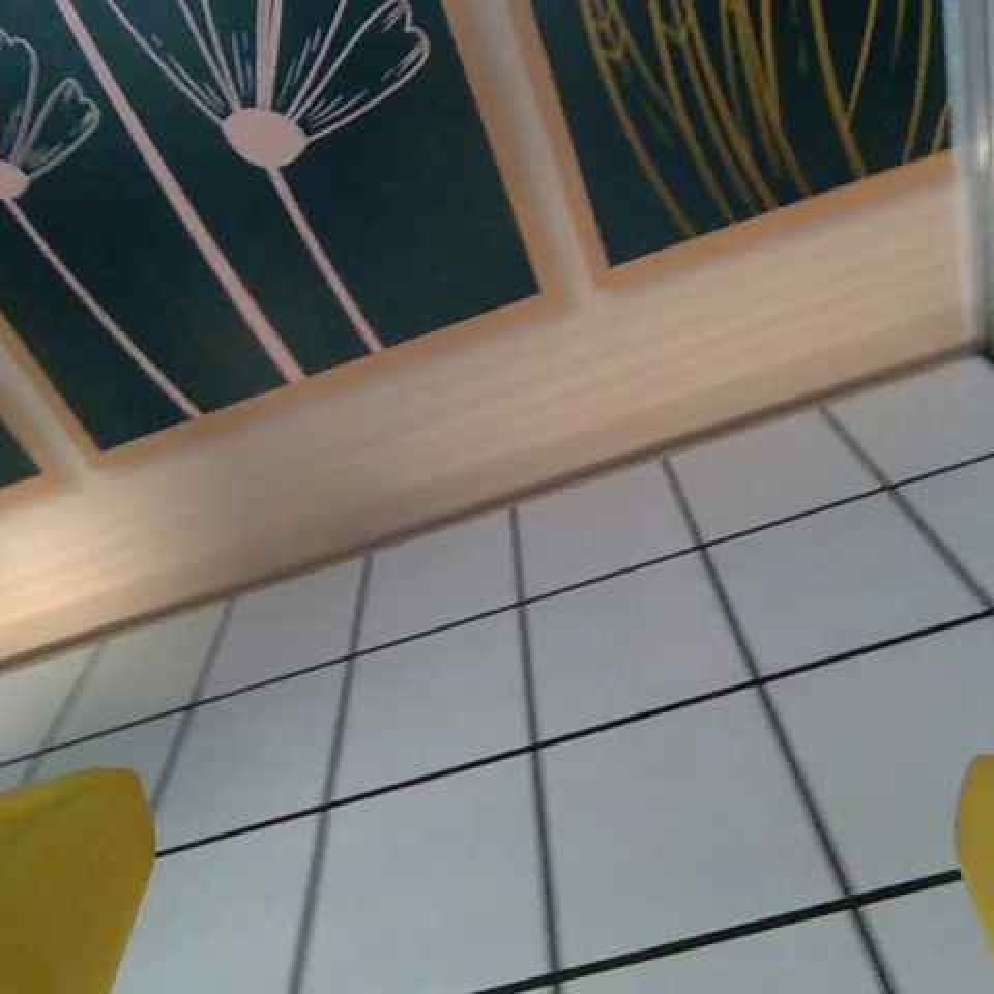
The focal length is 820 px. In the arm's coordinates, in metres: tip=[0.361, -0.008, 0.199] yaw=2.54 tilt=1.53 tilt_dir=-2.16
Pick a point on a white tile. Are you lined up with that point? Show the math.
White tile: pixel (845, 578)
Going straight down, the gripper lands: below the image
Gap right in the image ~ 0.094 m
Gap up in the image ~ 0.251 m
Image right, in the arm's axes = (cos(yaw), sin(yaw)) = (cos(2.54), sin(2.54)) = (-0.824, 0.566)
Image up, in the arm's axes = (-sin(yaw), cos(yaw)) = (-0.566, -0.824)
Move = gap right * image right + gap up * image up = 0.094 * (-0.824, 0.566) + 0.251 * (-0.566, -0.824) = (-0.220, -0.154) m
New position = tip + move = (0.361, -0.008) + (-0.220, -0.154) = (0.141, -0.162) m
Distance to move = sqrt((-0.220)**2 + (-0.154)**2) = 0.269 m
Lined up (within 0.02 m)? 0.269 >= 0.02, so no
